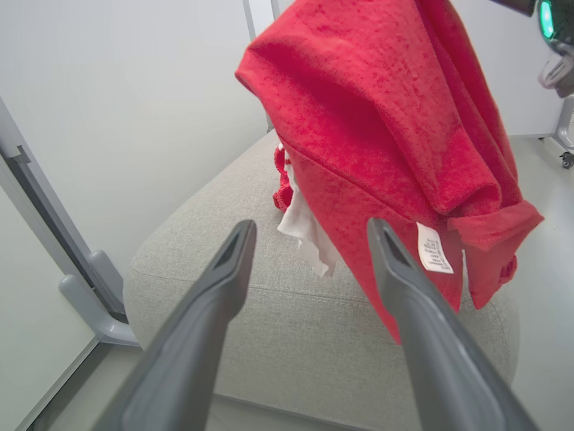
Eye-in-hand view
What depth would a depth sensor at the camera report for the hanging garment at (379, 107) (inches)?
About 5.2 inches
Compute the norm of the vector from pixel (224, 201) to the hanging garment at (379, 107). [inches]
About 16.3 inches
So how far away from us is pixel (303, 301) in this picture (inches)?
About 13.2 inches
Tell me the distance between the camera and pixel (382, 161). [inches]
About 5.6 inches
Looking at this photo, what's the depth of pixel (376, 381) (inches)?
About 12.7 inches
Depth to pixel (504, 52), please. [inches]
About 39.2 inches
How much depth separates pixel (224, 201) from pixel (74, 393) (inches)?
About 6.6 inches
